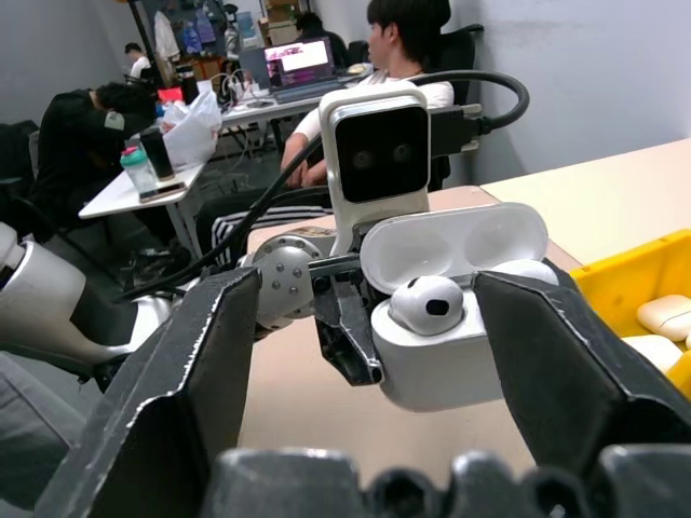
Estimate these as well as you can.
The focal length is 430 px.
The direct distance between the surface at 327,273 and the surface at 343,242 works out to 1.2 inches.
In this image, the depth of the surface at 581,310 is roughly 2.8 inches.
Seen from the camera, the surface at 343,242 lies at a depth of 7.8 inches.
